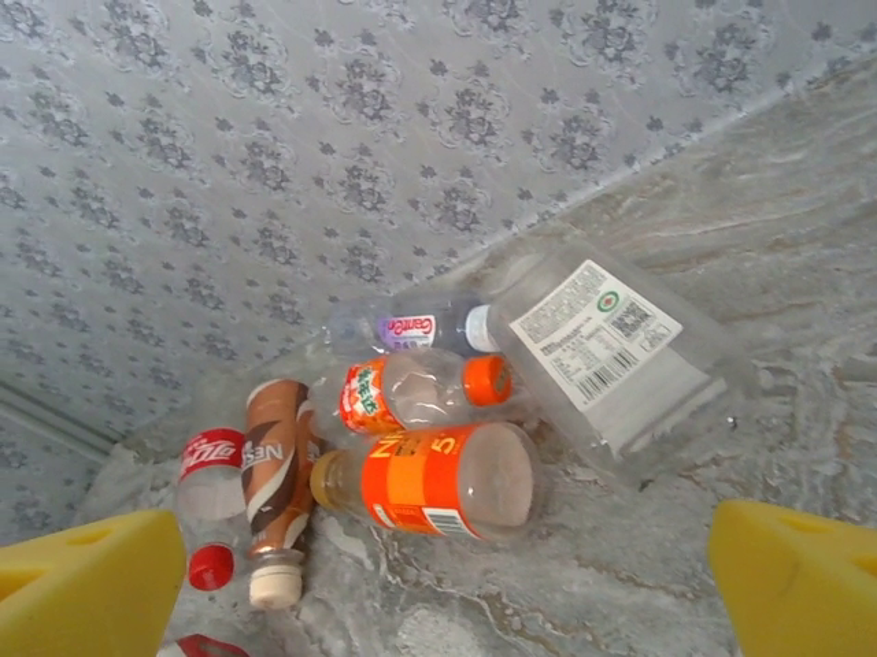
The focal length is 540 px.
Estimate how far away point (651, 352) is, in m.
0.242
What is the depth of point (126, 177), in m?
0.482
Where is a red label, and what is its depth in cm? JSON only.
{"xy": [211, 448], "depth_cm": 44.3}
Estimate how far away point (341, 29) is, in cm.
38.3
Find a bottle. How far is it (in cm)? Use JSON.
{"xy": [458, 479], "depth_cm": 25.2}
